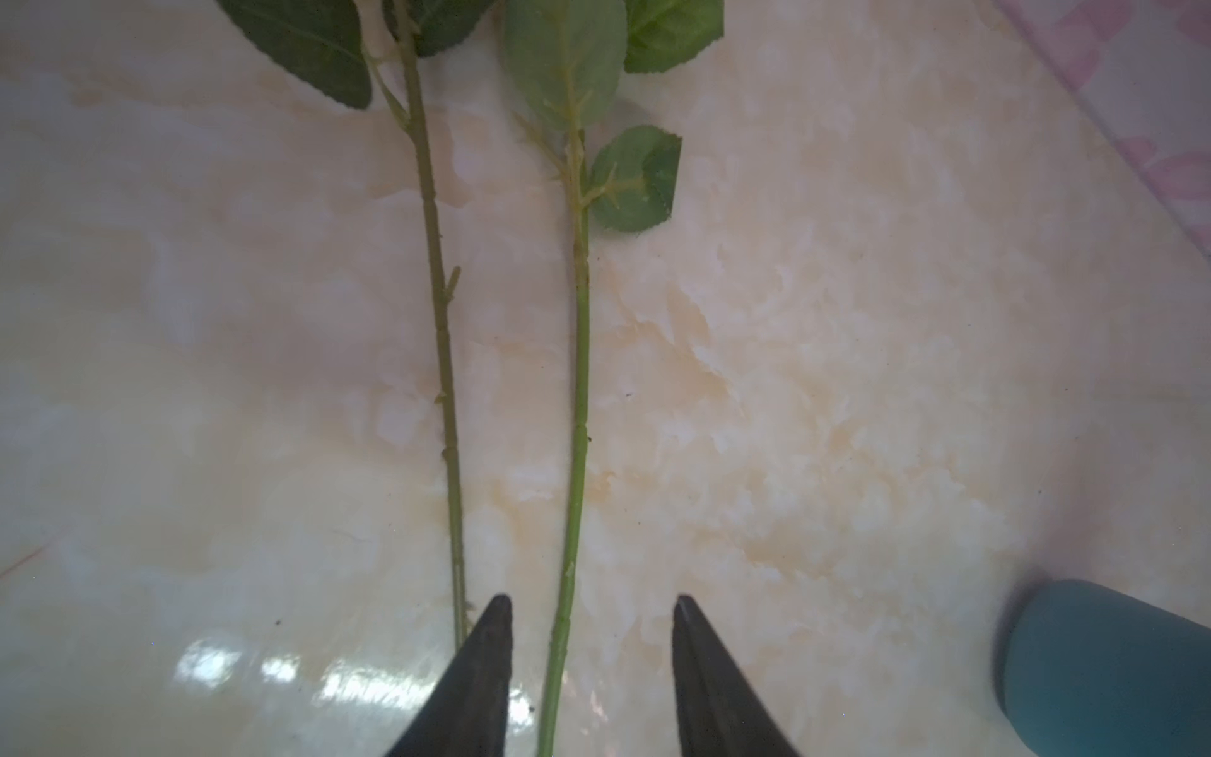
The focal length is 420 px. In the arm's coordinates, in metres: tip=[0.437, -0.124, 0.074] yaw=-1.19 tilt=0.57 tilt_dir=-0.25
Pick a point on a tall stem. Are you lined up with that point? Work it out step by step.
Tall stem: pixel (418, 130)
Where the gripper would land: (524, 526)
Offset right in the picture ≈ -0.033 m
Offset up in the picture ≈ 0.121 m
Picture right, in the arm's axes = (cos(yaw), sin(yaw)) = (cos(-1.19), sin(-1.19)) = (0.372, -0.928)
Picture up, in the arm's axes = (-sin(yaw), cos(yaw)) = (0.928, 0.372)
Move = offset right · picture right + offset up · picture up = -0.033 · (0.372, -0.928) + 0.121 · (0.928, 0.372) = (0.100, 0.076) m
New position = tip + move = (0.437, -0.124) + (0.100, 0.076) = (0.537, -0.048) m
Distance to move = √(0.100² + 0.076²) = 0.126 m
Lined up (within 0.02 m)? 0.126 ≥ 0.02, so no
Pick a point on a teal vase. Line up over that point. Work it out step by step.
Teal vase: pixel (1087, 653)
Where the gripper would land: (524, 526)
Offset right in the picture ≈ 0.280 m
Offset up in the picture ≈ -0.084 m
Picture right, in the arm's axes = (cos(yaw), sin(yaw)) = (cos(-1.19), sin(-1.19)) = (0.372, -0.928)
Picture up, in the arm's axes = (-sin(yaw), cos(yaw)) = (0.928, 0.372)
Move = offset right · picture right + offset up · picture up = 0.280 · (0.372, -0.928) + (-0.084) · (0.928, 0.372) = (0.026, -0.291) m
New position = tip + move = (0.437, -0.124) + (0.026, -0.291) = (0.463, -0.415) m
Distance to move = √(0.026² + (-0.291)²) = 0.292 m
Lined up before moving (within 0.02 m)? 0.292 ≥ 0.02, so no
